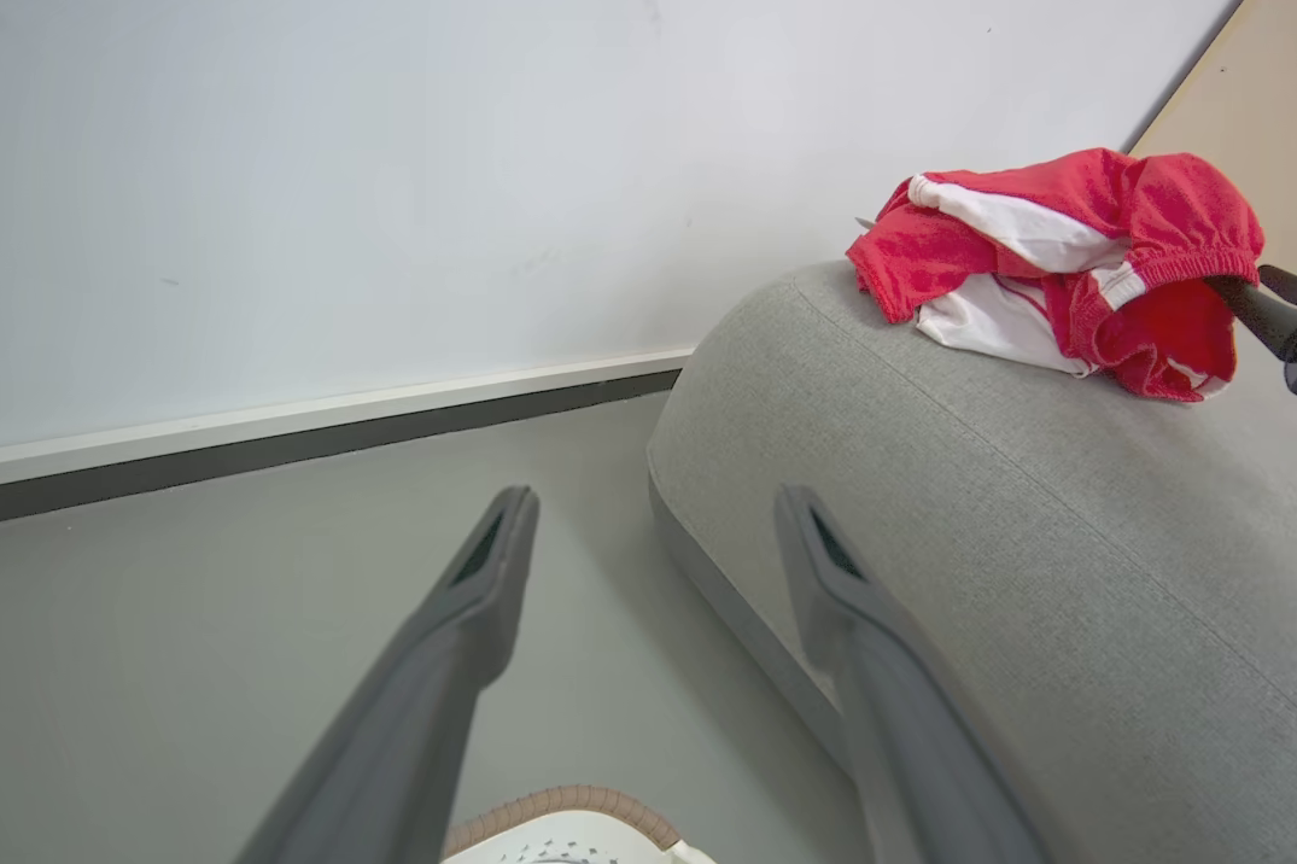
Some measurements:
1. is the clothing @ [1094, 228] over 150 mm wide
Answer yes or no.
yes
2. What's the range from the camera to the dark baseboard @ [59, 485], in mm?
450 mm
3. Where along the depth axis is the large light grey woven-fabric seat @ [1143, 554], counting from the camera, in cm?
32 cm
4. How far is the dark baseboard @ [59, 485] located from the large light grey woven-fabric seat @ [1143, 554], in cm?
76 cm
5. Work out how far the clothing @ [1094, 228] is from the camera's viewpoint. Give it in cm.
37 cm
